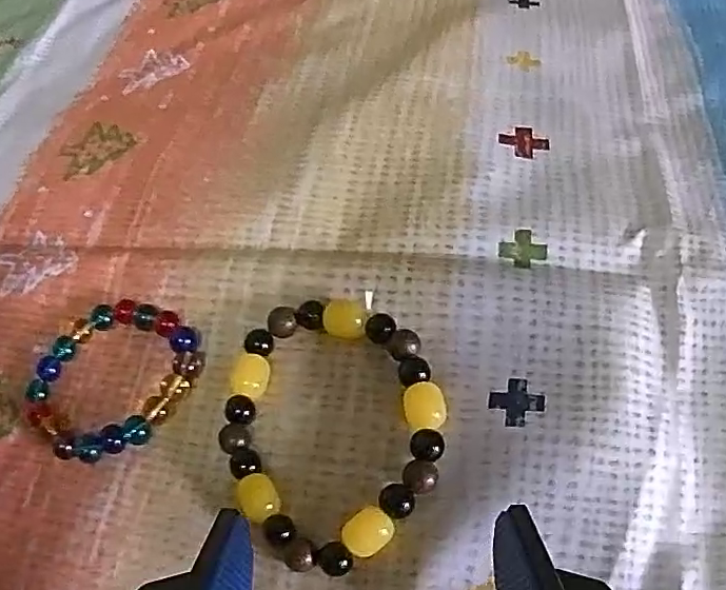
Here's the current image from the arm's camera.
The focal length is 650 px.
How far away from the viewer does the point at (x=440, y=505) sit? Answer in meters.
0.173
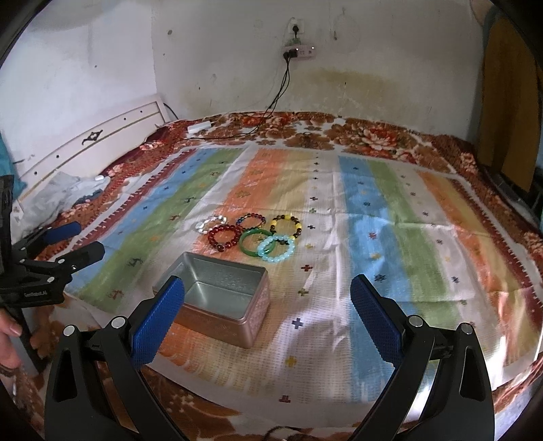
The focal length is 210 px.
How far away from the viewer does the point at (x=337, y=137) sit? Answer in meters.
0.909
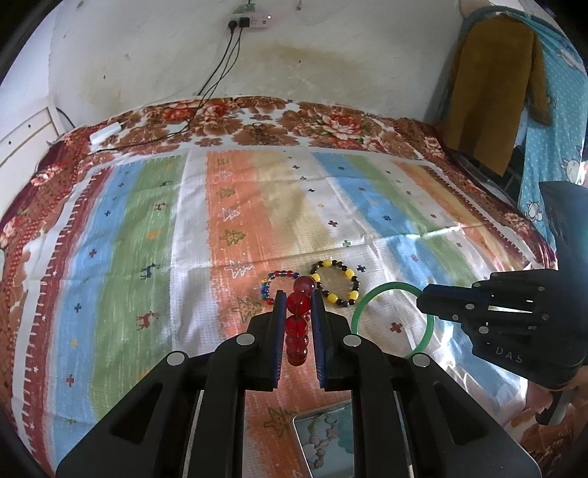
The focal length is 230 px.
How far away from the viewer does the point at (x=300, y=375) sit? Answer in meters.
0.233
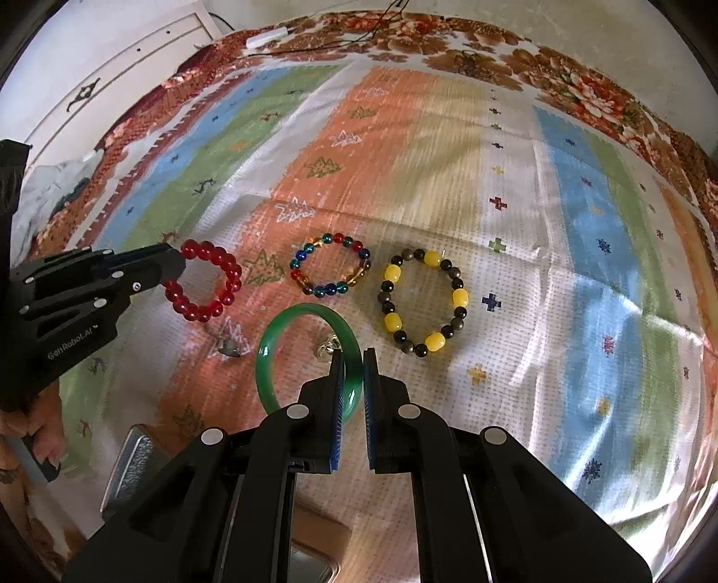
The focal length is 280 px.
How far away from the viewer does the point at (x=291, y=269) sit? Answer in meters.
0.231
